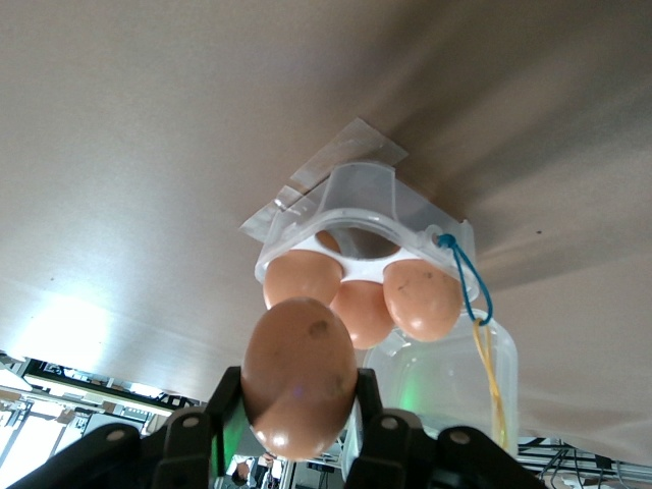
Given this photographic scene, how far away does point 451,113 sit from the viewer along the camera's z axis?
0.156 m

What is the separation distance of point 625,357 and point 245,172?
0.344 m

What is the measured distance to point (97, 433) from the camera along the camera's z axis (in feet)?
0.350

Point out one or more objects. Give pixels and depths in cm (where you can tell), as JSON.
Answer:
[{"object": "egg", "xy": [300, 375], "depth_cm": 13.1}, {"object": "box", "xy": [357, 219], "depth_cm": 17.0}, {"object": "clear lid", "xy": [448, 381]}]

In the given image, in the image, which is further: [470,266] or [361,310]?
[361,310]

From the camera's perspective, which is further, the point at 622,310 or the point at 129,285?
the point at 129,285

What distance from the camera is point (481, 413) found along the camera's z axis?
0.218m

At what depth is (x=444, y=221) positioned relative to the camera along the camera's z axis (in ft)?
0.659

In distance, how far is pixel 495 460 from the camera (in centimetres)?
9.8

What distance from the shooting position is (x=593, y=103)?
14.1 cm

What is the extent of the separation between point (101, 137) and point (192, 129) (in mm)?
58

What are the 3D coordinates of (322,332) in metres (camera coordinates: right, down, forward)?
(-0.002, 0.031, 0.142)

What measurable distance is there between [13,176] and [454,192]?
285mm

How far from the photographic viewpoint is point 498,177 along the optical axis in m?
0.181

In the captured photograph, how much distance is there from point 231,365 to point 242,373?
562 mm

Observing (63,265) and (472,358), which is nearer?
(472,358)

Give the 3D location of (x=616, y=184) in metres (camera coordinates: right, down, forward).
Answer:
(0.126, -0.027, 0.171)

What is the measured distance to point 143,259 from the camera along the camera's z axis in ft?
1.133
